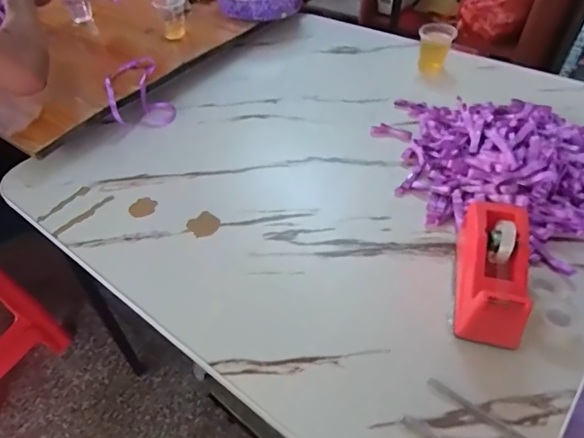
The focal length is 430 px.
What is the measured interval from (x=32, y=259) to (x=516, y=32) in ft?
5.77

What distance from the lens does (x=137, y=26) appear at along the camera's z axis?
119.2cm

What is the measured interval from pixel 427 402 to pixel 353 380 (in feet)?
0.23

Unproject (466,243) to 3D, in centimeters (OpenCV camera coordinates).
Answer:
(19.3, 2.9, 50.9)

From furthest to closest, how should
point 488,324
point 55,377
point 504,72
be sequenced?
point 55,377 > point 504,72 > point 488,324

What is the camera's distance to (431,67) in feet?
2.92

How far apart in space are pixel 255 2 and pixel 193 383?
0.98 metres

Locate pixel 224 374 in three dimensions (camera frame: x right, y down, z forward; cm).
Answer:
(-7.1, 16.1, 43.3)

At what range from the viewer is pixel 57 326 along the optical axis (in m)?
1.33

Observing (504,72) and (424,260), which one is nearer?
(424,260)

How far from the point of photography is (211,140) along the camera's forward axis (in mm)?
754

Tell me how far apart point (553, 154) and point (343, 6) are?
1881 mm

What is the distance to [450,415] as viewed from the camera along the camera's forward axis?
0.41 meters

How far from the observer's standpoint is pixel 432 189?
0.63 metres

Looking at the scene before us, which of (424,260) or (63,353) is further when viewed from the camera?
(63,353)

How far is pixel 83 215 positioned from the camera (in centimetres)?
60.9

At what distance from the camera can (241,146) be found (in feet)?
2.52

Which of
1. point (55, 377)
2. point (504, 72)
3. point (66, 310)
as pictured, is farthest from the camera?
point (66, 310)

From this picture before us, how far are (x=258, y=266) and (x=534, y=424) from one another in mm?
323

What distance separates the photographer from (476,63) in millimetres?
852

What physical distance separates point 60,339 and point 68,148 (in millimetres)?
913

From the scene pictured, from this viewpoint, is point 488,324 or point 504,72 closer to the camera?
point 488,324

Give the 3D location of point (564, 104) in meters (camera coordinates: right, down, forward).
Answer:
(0.453, -0.188, 0.800)
